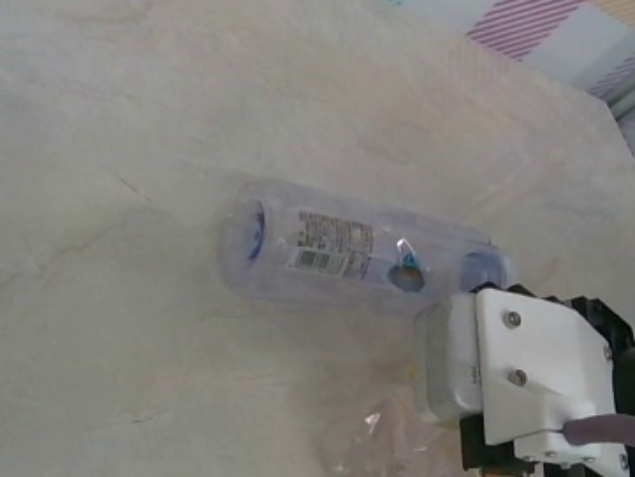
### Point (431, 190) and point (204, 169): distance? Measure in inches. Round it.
7 inches.

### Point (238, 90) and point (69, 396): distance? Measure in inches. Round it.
9 inches.

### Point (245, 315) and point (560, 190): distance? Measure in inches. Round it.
15 inches.

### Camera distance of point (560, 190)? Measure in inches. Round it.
24 inches.

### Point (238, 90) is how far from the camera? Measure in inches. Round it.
16 inches.

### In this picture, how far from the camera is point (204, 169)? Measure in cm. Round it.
37 centimeters.

